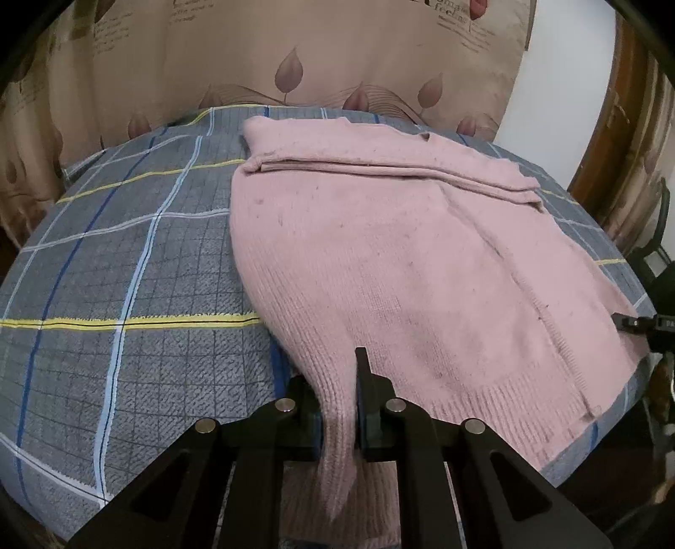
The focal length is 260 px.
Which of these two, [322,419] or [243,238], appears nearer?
[322,419]

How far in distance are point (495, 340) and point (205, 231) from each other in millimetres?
221

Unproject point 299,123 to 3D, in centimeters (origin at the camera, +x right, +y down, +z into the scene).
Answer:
(-5.7, -24.3, 33.2)

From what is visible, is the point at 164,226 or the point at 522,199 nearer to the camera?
the point at 164,226

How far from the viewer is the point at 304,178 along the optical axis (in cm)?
23.8

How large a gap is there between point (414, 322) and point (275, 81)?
0.485 meters

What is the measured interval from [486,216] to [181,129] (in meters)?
0.498

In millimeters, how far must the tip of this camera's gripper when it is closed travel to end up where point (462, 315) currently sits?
82

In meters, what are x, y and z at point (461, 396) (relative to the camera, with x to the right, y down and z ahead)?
(0.063, 0.057, 0.114)

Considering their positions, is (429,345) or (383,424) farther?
(429,345)

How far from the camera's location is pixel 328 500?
0.232 ft

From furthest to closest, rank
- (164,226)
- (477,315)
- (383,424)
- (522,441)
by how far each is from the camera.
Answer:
(164,226) > (477,315) > (522,441) > (383,424)

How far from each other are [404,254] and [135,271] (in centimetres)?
19.9

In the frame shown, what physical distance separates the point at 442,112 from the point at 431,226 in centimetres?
43.4

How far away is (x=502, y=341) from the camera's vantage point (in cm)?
13.7

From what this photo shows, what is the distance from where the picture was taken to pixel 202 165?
25.7 cm

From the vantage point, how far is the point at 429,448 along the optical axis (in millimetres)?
56

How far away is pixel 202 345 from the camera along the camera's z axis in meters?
0.125

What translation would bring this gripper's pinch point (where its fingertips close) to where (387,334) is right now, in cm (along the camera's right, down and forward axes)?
(2.7, -0.8, 0.6)

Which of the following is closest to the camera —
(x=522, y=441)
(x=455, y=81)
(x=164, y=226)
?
(x=522, y=441)

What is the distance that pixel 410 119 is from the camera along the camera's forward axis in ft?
1.503

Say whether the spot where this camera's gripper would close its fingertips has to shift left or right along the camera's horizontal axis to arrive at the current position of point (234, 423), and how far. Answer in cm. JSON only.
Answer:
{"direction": "left", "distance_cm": 3.3}

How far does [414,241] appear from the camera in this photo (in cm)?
19.2

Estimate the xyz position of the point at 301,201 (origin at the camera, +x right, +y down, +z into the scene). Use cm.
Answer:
(-3.1, -7.2, 21.2)

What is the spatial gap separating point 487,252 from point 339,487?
20.5 cm

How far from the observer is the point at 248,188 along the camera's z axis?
0.217m

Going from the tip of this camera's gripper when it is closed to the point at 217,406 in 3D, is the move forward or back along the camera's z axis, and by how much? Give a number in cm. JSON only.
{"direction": "back", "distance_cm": 2.5}
